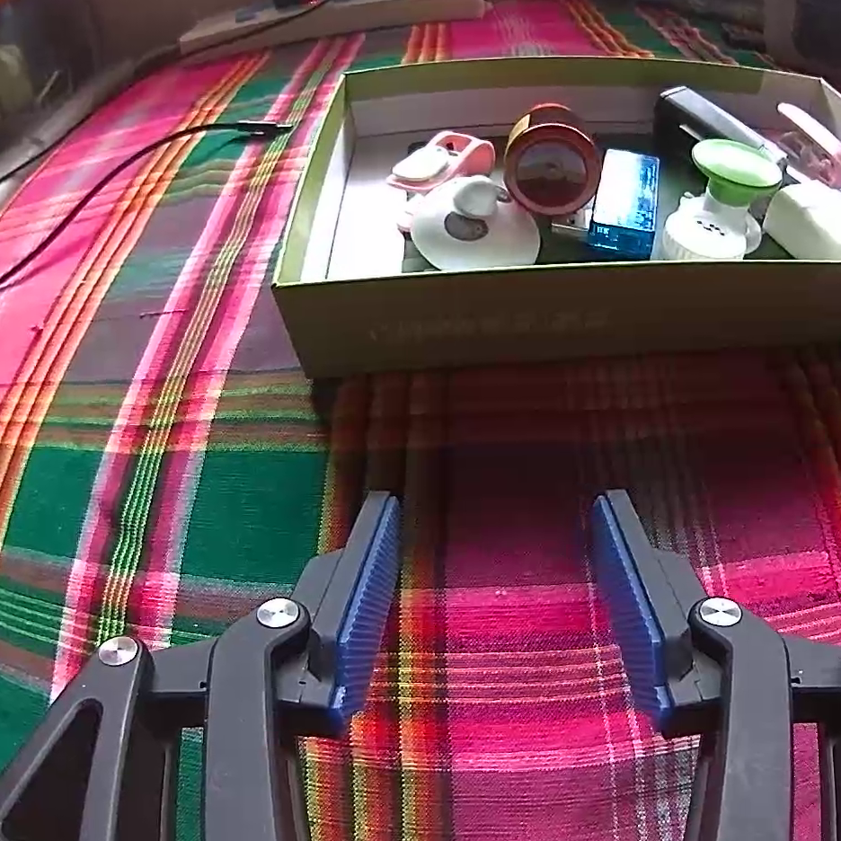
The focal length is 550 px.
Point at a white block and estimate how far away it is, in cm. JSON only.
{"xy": [823, 222], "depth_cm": 16.7}
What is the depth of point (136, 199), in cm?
22.6
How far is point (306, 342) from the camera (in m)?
0.140
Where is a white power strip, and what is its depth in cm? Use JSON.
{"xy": [333, 11], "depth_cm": 36.0}
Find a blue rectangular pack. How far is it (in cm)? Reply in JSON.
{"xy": [625, 202], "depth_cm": 17.9}
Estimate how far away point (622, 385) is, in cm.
15.1
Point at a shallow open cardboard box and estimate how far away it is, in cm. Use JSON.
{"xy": [630, 312], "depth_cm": 14.0}
